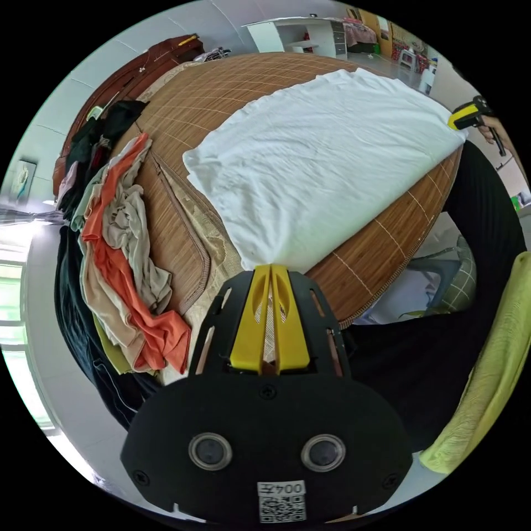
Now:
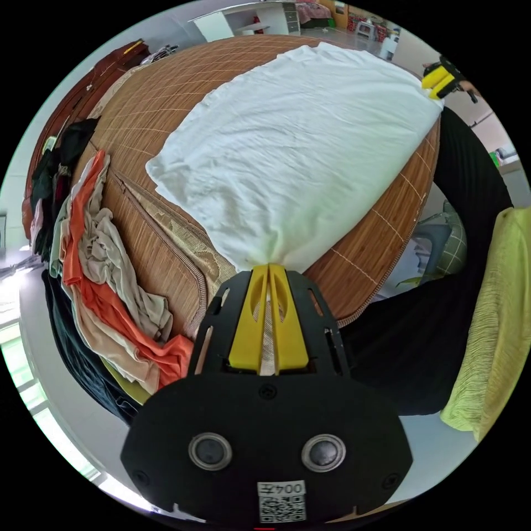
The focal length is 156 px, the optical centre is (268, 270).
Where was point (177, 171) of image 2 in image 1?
[210, 165]
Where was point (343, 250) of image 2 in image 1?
[342, 254]
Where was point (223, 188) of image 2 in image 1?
[245, 185]
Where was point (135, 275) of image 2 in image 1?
[150, 248]
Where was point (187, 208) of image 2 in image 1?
[210, 197]
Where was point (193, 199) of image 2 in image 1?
[217, 191]
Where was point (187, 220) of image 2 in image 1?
[209, 208]
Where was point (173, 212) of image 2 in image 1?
[198, 199]
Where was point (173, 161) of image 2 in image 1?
[208, 156]
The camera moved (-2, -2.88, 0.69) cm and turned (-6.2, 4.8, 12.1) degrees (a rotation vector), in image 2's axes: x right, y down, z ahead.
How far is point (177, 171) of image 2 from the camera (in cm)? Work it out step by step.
Same point in image 1: (210, 165)
Lens distortion: too large to triangulate
Depth ≈ 20.6 cm
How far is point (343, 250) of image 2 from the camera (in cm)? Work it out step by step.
Same point in image 1: (342, 254)
Lens distortion: too large to triangulate
Depth ≈ 15.2 cm
